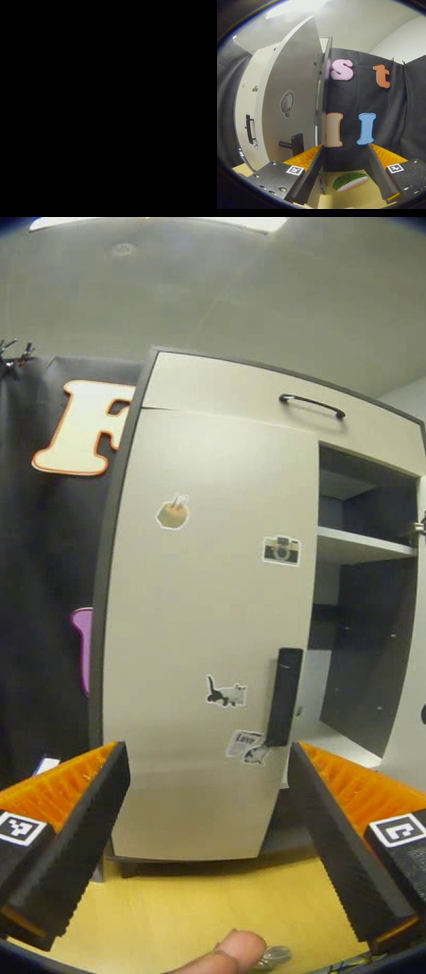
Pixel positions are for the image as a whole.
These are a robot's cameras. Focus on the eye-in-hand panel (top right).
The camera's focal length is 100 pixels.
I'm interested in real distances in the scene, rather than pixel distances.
Euclidean distance the point at (422,101) to the point at (299,160) - 38.5 in
sensor-to-point at (299,160) distance - 3.9 in
the point at (377,128) range from camera - 26.3 in
front-most of the point at (310,174), the point at (422,101) - the point at (310,174)
more distant: the point at (340,36) or the point at (384,119) - the point at (340,36)
the point at (333,93) camera distance - 28.0 in
